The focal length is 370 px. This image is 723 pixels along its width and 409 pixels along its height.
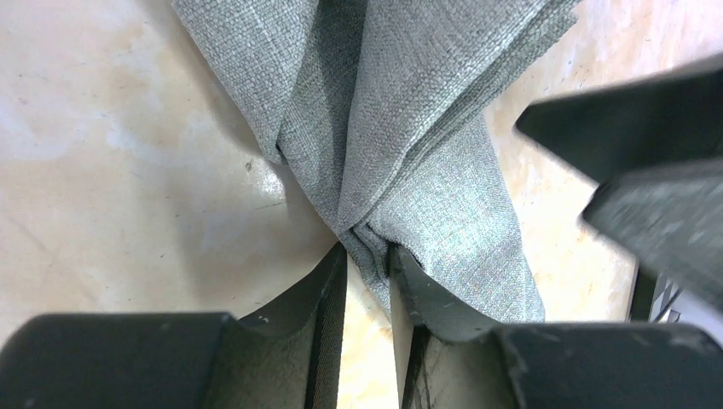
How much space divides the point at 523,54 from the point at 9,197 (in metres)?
0.130

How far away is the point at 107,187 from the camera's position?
0.325ft

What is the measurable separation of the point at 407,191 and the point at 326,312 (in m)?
0.066

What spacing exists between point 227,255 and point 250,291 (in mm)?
18

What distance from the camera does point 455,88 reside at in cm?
9.3

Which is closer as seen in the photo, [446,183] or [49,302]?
[49,302]

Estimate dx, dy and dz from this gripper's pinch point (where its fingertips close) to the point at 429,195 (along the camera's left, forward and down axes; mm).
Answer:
(-26, 5, -23)

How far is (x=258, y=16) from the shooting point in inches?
3.62

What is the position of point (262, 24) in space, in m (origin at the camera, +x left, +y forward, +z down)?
(0.027, 0.093, -0.046)

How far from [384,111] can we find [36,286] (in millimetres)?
103

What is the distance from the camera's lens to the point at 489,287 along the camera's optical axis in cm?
18.5

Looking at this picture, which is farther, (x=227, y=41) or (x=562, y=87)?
(x=562, y=87)

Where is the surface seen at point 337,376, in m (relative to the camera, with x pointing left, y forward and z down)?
(0.011, 0.129, 0.060)

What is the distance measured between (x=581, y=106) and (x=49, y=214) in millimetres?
167

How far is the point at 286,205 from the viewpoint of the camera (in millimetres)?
133

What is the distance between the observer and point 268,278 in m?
0.136

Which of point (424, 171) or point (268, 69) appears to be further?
point (424, 171)

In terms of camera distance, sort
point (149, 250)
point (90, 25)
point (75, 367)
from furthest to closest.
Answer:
1. point (149, 250)
2. point (90, 25)
3. point (75, 367)

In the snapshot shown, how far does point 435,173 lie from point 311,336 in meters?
0.096

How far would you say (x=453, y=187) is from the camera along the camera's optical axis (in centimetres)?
16.0

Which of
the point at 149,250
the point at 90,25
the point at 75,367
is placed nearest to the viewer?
the point at 75,367

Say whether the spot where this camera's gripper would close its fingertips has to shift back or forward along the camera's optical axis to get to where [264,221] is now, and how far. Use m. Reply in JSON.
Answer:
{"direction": "back", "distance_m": 0.019}

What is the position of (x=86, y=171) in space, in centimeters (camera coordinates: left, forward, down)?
(7.4, 9.5, -0.9)

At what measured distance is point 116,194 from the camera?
10.1cm

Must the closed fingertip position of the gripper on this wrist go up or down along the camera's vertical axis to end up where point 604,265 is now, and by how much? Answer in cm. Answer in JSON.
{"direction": "down", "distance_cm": 4.1}

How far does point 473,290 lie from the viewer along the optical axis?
0.182m

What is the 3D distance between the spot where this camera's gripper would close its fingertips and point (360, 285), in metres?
0.024
